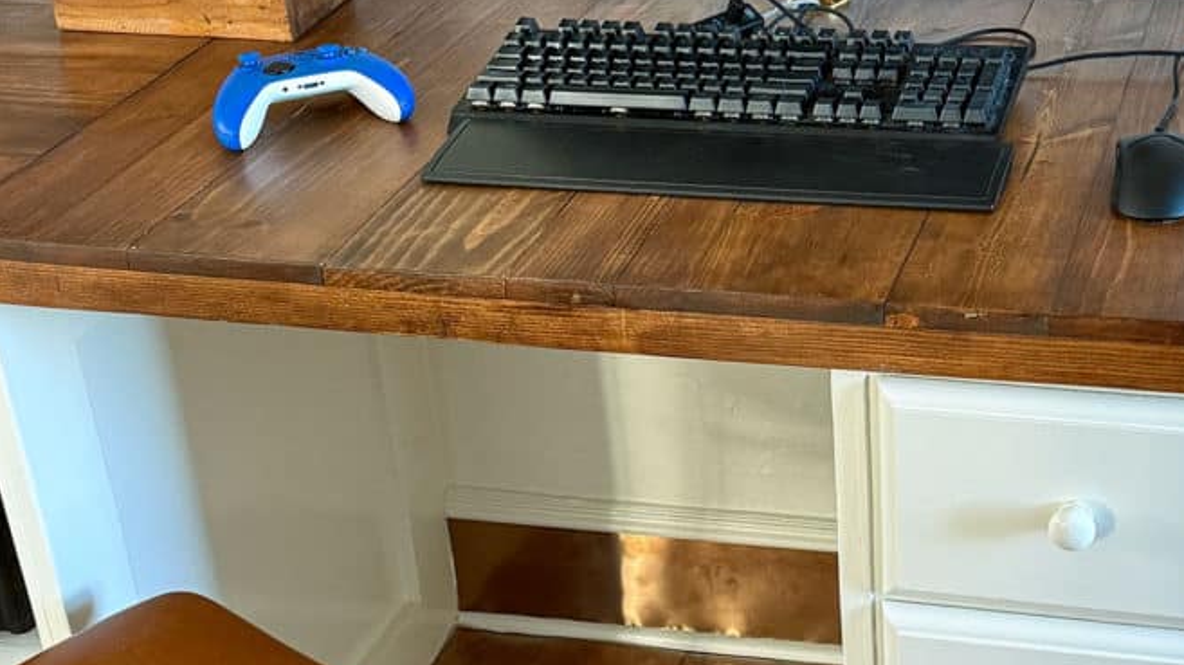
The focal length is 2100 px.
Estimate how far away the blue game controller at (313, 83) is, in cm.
156.8
